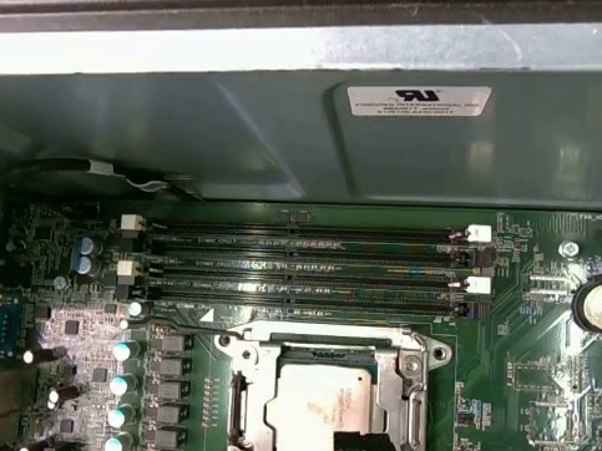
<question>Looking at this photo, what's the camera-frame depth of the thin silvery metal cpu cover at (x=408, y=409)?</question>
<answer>19.8 cm</answer>
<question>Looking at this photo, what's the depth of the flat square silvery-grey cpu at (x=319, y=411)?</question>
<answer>20.2 cm</answer>
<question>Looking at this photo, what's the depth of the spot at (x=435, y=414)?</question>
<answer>20.1 cm</answer>
